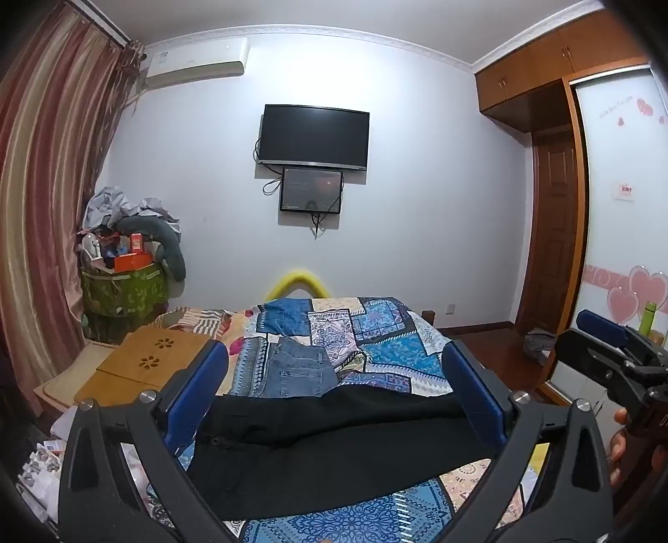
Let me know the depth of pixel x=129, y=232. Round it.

1.3 metres

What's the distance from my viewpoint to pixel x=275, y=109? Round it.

1.5 metres

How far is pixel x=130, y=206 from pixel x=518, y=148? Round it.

3.3 metres

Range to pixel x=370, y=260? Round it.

1.8 metres

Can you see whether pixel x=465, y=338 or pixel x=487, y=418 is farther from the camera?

pixel x=465, y=338

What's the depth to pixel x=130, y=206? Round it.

1.3 metres

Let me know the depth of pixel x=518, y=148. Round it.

1.8 metres

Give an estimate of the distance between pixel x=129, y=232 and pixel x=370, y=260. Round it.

1.7 metres

